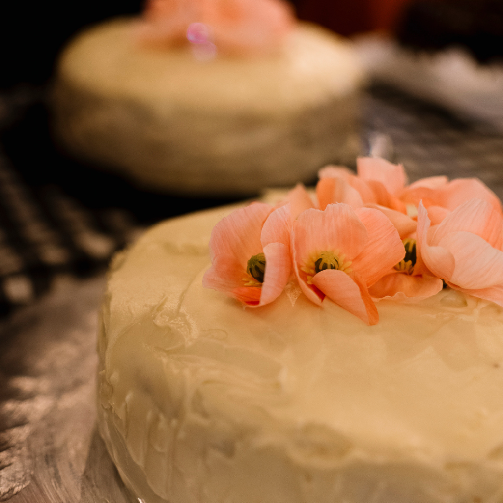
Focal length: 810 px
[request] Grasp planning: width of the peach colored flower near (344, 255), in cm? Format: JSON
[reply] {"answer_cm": 5}
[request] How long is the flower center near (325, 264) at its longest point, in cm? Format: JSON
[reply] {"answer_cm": 2}
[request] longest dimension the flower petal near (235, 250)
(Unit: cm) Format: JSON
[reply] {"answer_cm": 4}
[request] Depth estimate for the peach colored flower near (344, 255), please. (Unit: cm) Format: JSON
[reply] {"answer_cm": 36}
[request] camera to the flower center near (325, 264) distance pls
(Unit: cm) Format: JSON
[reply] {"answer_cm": 35}
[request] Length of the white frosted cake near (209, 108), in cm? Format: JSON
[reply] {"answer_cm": 27}
